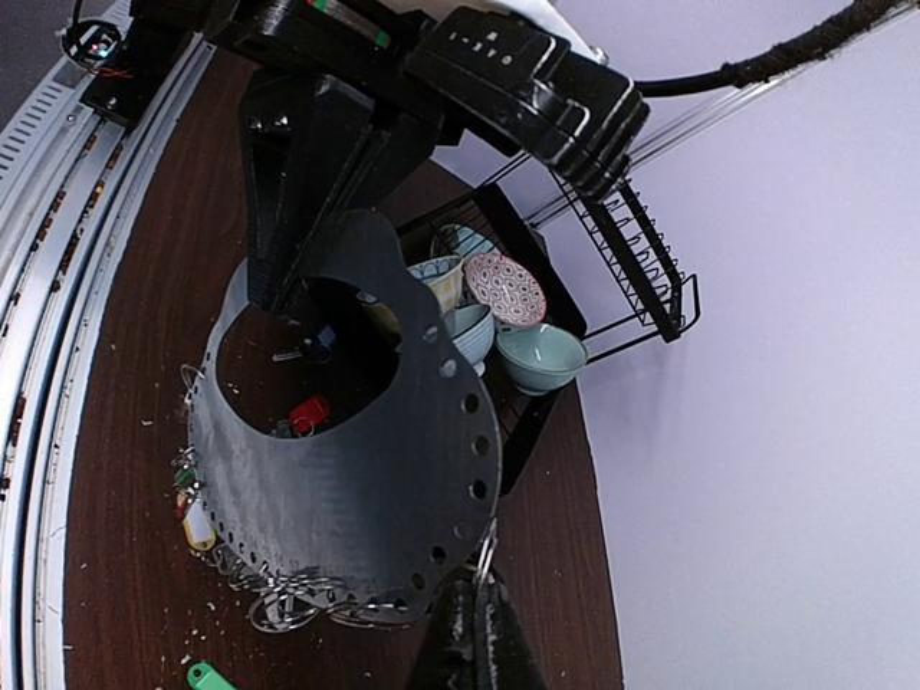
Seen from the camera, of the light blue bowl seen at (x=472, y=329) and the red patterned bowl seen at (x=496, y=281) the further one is the red patterned bowl.
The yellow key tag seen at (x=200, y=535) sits 0.30 m from the camera.
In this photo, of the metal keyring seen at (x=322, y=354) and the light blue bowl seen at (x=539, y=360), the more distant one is the light blue bowl.
